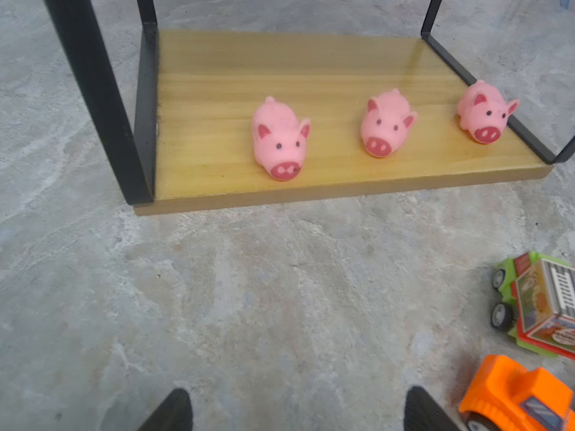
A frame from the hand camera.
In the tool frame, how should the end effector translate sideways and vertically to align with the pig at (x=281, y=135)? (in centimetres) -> Left 0.7 centimetres, up 4.3 centimetres
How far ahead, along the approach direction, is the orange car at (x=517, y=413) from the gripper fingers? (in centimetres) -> Approximately 1.6 centimetres
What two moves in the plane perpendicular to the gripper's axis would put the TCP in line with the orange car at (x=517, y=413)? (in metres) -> Right 0.083 metres, down 0.028 metres
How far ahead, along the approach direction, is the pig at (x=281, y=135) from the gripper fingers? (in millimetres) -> Approximately 120 millimetres
